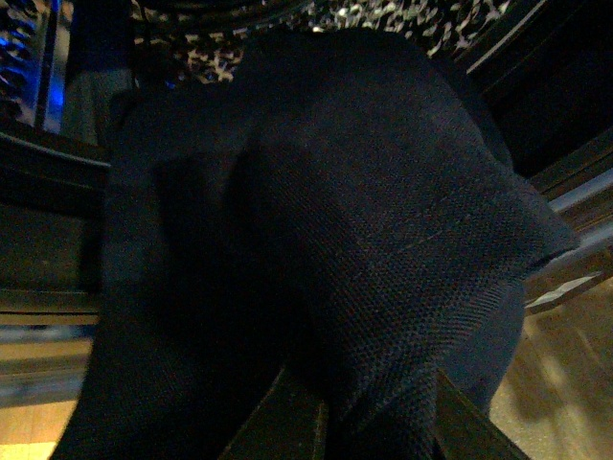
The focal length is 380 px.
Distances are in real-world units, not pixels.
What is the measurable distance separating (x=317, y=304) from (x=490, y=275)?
0.032 metres

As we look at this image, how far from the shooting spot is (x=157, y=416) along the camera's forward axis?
0.284ft

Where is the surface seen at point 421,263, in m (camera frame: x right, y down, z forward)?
(0.021, 0.005, 0.069)

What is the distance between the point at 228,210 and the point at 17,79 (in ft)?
1.237

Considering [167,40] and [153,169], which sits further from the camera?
[167,40]

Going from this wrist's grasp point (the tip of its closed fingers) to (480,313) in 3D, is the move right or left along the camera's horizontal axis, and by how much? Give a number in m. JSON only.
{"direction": "right", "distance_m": 0.022}

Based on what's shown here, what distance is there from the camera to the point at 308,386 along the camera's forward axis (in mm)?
68

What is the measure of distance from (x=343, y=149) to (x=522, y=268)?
0.153 feet

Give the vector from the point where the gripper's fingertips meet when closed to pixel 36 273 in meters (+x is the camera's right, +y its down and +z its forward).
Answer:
(-0.139, 0.000, 0.079)

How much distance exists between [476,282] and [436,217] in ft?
0.048

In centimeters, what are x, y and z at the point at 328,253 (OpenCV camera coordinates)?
(0.4, 0.3, 7.2)

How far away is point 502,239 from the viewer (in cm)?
7.2

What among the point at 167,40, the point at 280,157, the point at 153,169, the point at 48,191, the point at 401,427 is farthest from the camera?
the point at 167,40

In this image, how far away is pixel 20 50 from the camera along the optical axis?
0.368 meters

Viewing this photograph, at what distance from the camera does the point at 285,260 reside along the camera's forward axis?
0.081m

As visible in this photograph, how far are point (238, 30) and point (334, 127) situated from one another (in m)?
0.502

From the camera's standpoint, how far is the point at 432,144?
90mm

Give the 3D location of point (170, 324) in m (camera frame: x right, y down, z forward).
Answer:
(-0.036, 0.024, 0.102)

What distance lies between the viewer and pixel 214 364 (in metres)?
0.094

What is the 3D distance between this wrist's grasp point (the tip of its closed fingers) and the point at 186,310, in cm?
4.3

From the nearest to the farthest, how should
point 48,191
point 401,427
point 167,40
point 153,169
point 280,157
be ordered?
point 401,427 < point 280,157 < point 153,169 < point 48,191 < point 167,40

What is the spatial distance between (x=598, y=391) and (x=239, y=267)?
0.608 metres

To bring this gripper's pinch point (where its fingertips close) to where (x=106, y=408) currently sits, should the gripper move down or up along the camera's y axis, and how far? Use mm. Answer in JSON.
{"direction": "down", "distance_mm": 22}

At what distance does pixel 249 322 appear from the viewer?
9.7 cm

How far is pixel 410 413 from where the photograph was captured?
0.208 ft

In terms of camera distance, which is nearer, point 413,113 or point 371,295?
point 371,295

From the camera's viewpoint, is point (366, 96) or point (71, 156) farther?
point (71, 156)
